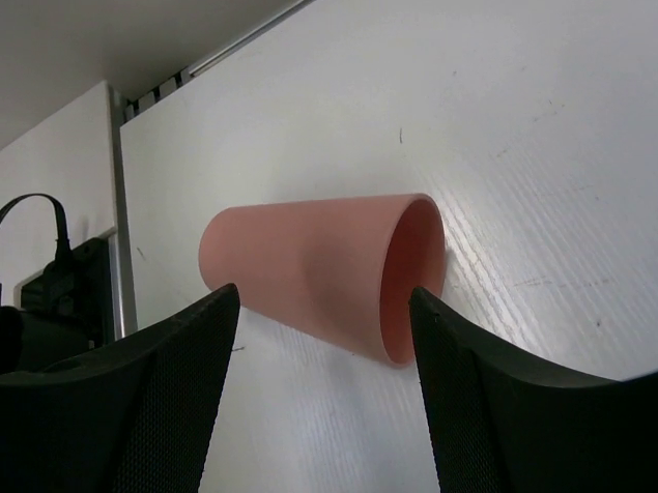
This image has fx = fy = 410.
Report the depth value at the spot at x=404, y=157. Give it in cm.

around 27.2cm

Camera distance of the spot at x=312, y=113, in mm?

around 318mm

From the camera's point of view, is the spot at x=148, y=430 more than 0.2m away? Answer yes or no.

no

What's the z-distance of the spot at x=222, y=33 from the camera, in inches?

around 16.6in

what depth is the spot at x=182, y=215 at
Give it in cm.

around 33.9cm

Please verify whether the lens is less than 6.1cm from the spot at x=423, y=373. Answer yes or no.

no

